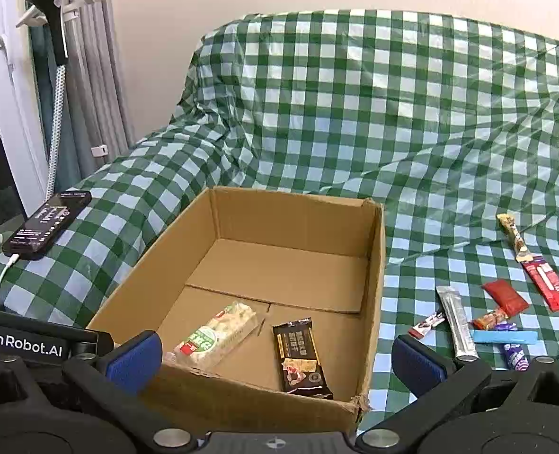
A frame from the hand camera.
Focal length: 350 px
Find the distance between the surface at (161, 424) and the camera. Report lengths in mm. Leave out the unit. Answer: 58
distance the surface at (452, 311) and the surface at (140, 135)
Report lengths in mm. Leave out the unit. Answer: 1095
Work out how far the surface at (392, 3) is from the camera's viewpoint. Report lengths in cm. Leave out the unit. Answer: 72.5
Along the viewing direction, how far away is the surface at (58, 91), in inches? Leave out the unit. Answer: 27.9
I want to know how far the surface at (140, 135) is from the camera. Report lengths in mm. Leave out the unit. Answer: 1142
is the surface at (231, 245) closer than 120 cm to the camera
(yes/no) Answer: yes
